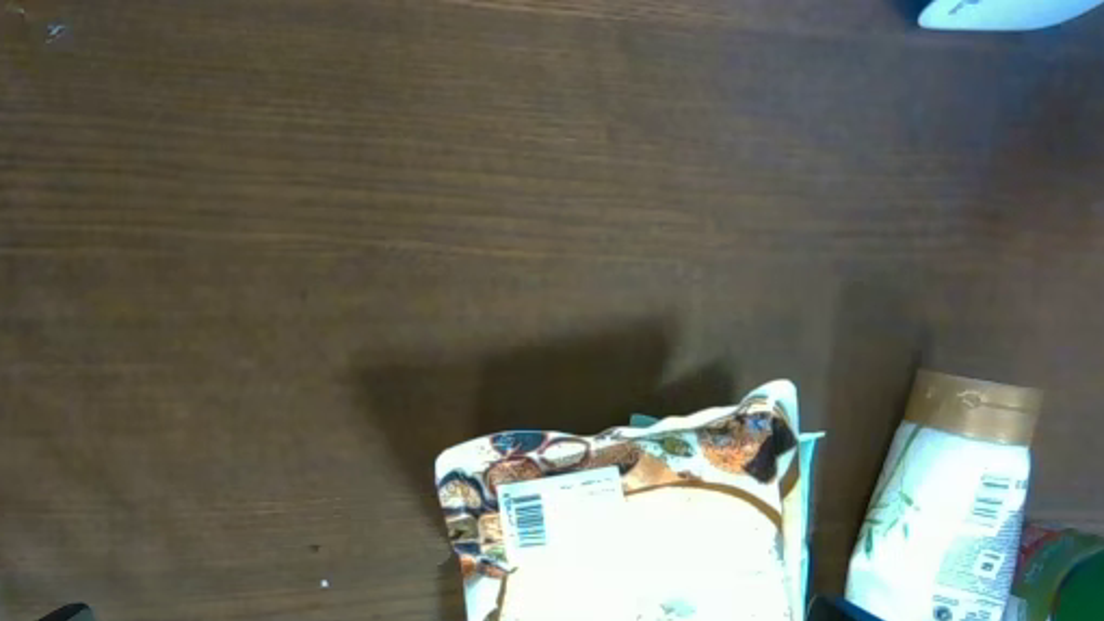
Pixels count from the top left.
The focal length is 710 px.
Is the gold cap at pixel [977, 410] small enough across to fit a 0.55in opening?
No
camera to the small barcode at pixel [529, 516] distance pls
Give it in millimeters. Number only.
280
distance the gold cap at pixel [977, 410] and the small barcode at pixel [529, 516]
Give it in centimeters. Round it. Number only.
20
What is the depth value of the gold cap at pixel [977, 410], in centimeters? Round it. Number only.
30
